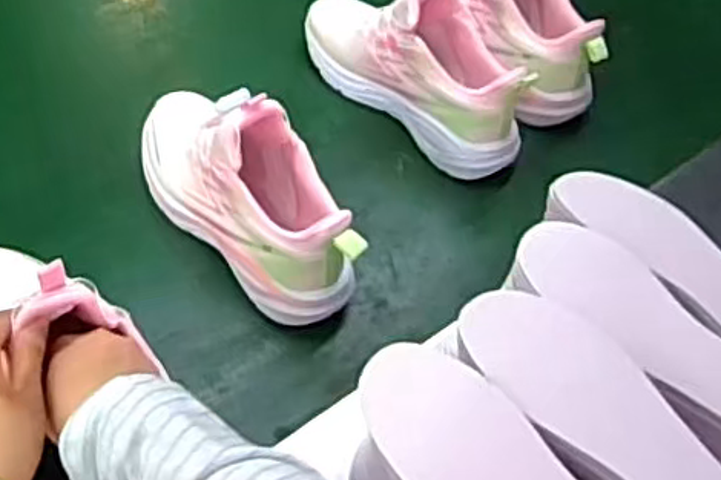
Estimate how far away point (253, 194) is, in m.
0.670
